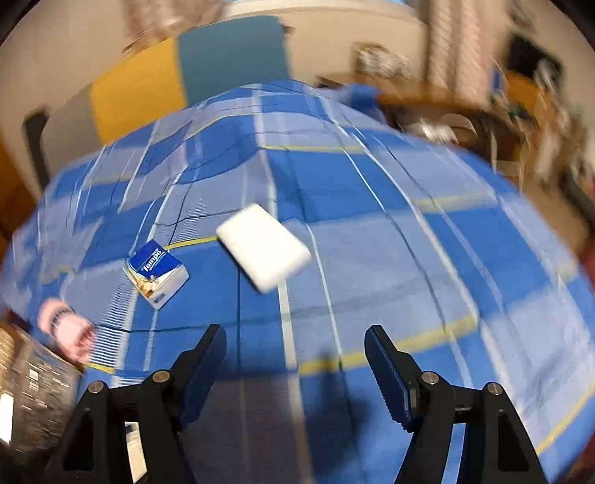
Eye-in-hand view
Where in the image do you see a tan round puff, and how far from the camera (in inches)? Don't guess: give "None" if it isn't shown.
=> None
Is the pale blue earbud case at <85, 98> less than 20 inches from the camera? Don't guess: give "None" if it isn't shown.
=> None
Give me the range from the camera to the bedspread at <415, 263>. Answer in a sentence. Don't guess: give "None" if it isn't shown.
=> The camera is separated from the bedspread at <415, 263> by 8.6 inches.
